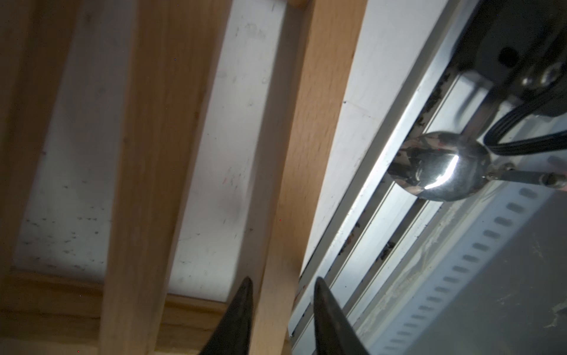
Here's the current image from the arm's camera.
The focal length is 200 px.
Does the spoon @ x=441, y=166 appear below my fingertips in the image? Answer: No
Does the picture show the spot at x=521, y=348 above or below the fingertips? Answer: Below
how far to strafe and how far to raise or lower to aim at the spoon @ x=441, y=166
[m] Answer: Right: 0.088 meters / up: 0.042 meters
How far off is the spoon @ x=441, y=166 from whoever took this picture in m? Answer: About 0.109 meters
